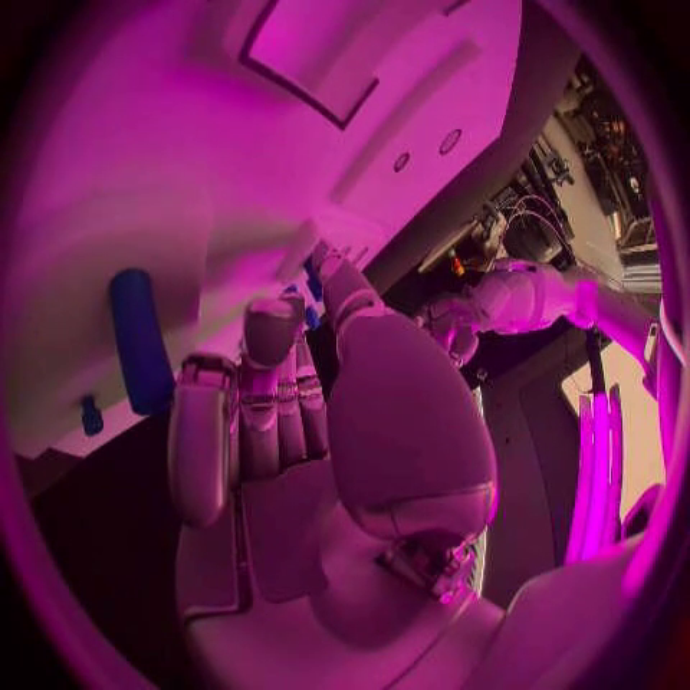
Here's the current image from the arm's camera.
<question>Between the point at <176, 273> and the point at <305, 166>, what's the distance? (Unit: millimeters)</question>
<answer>72</answer>
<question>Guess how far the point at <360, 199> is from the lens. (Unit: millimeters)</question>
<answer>114</answer>
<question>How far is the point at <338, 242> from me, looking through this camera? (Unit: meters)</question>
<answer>0.151</answer>
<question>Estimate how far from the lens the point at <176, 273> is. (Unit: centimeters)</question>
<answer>6.8</answer>
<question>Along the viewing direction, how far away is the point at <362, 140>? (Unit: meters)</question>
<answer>0.078</answer>
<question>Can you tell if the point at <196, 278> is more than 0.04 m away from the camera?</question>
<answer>yes</answer>
